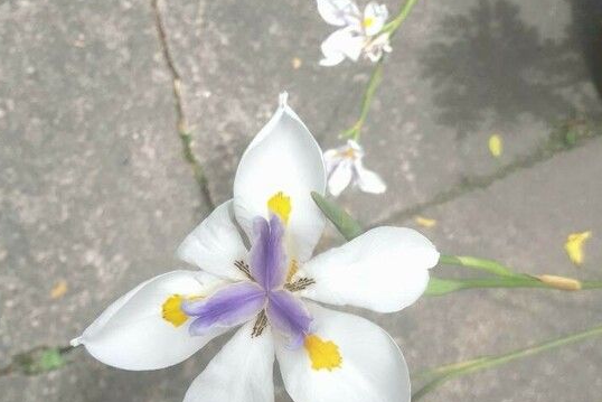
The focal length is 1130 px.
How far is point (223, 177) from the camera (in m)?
0.357
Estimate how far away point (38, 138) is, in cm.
36.2
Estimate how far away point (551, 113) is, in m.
0.359
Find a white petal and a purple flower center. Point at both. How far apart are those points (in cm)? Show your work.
White petal: pixel (283, 175), depth ~ 23.9 cm
Purple flower center: pixel (256, 292), depth ~ 24.3 cm
Difference in the image plane ~ 2.6 cm
Depth difference = 24.3 - 23.9 = 0.4 cm
Total distance = sqrt(difference in the image plane**2 + depth difference**2) = sqrt(2.6**2 + 0.4**2) = 2.6 cm
